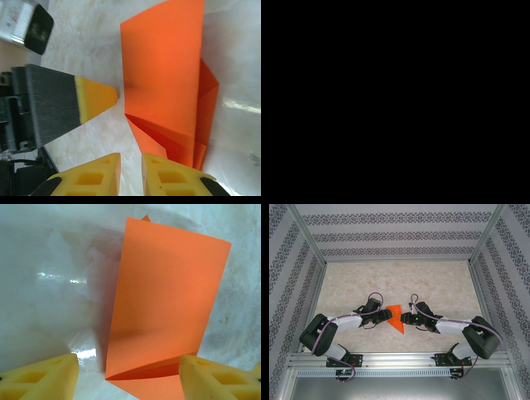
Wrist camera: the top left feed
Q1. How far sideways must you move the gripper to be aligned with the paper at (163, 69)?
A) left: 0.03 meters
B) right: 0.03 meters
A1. B)

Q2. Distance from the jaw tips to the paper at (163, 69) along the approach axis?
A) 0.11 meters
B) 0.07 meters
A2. B)

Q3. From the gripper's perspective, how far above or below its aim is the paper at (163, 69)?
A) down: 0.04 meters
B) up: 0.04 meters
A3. B)

